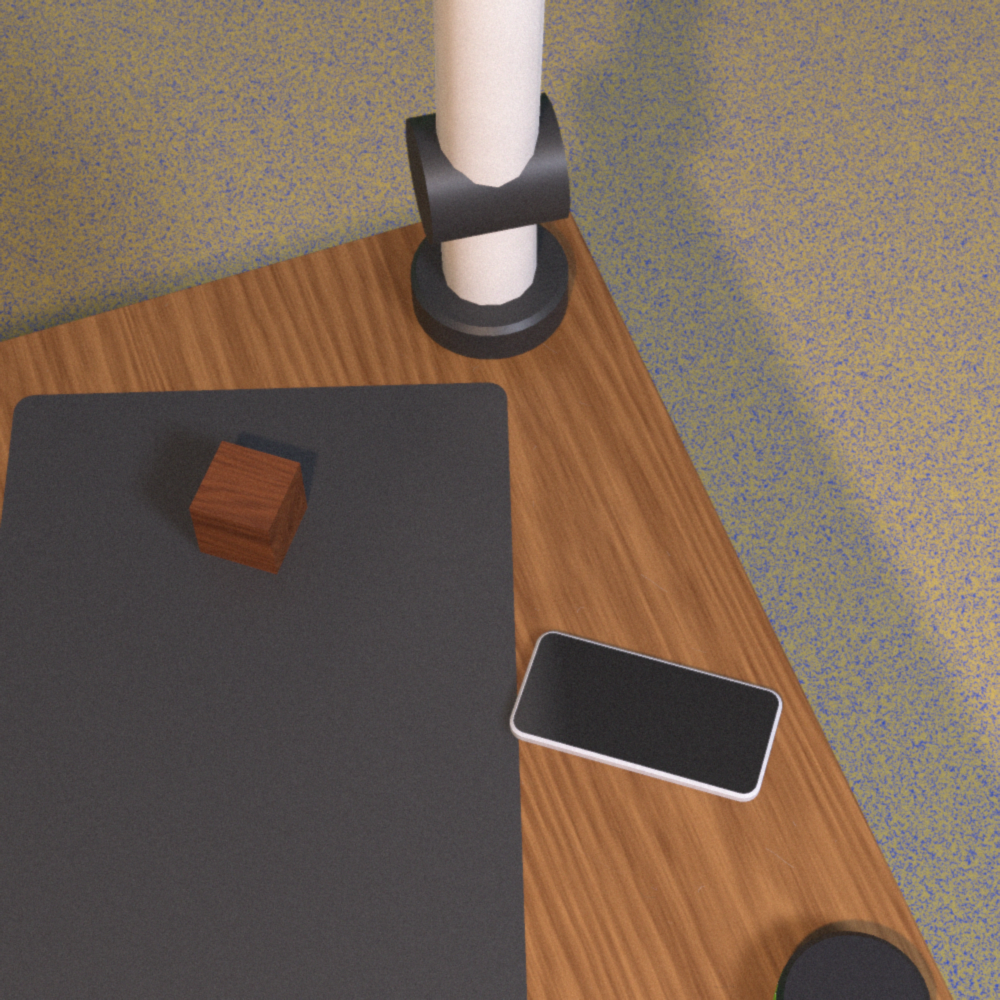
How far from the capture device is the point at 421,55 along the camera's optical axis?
106.20 inches

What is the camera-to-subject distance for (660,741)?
128.0 cm

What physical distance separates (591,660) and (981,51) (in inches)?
64.01

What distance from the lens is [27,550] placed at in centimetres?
136.5

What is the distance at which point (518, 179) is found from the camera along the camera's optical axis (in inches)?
51.85

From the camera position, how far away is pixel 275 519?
4.319 ft

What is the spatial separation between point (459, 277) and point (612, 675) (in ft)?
0.947

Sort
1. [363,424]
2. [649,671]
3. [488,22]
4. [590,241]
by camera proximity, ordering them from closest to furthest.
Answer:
[488,22]
[649,671]
[363,424]
[590,241]

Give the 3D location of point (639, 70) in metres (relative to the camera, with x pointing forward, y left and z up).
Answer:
(2.680, -0.174, 0.536)

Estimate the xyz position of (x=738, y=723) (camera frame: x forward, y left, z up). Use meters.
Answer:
(1.285, -0.143, -0.134)

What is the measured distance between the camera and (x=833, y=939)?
1.186 m

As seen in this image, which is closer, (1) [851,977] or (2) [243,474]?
(1) [851,977]

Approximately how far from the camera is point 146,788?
4.188ft

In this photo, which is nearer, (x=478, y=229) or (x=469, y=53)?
(x=469, y=53)

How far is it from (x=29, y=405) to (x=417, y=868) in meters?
0.421

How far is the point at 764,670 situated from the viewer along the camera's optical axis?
1.314m

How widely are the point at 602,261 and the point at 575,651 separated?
1.267 meters
